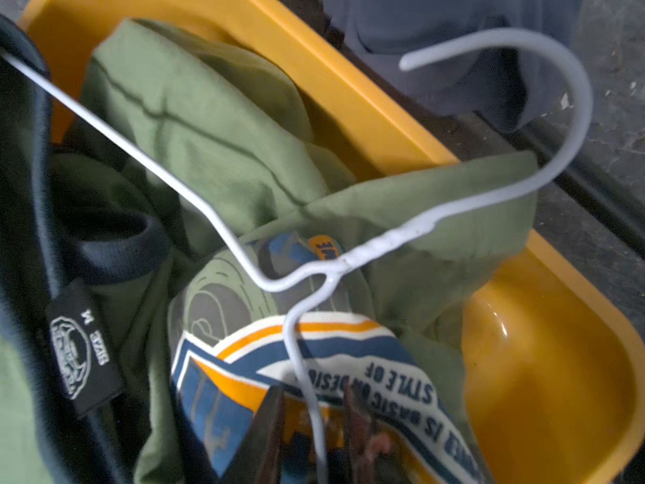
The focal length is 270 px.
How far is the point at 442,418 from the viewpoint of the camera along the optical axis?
80mm

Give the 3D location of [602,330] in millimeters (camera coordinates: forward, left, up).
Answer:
(129, -130, -38)

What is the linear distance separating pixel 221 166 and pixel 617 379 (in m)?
0.214

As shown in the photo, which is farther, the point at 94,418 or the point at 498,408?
the point at 498,408

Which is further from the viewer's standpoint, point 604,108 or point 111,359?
point 604,108

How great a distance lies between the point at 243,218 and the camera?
0.430 ft

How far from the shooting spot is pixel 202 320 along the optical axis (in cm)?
10.4

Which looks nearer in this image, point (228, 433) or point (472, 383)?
point (228, 433)

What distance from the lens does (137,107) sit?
12.8 centimetres

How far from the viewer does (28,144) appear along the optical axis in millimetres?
120

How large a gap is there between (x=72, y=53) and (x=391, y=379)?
0.216 m

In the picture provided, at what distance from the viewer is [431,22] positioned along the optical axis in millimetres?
116

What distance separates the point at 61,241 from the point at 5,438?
0.235 ft

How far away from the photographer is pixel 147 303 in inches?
4.59

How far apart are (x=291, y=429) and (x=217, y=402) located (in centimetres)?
3.0

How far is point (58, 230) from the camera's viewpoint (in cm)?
11.1

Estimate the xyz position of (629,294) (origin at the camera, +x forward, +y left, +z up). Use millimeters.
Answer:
(191, -210, -33)

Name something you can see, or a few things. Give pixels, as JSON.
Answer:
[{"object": "white hanger", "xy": [383, 243]}]
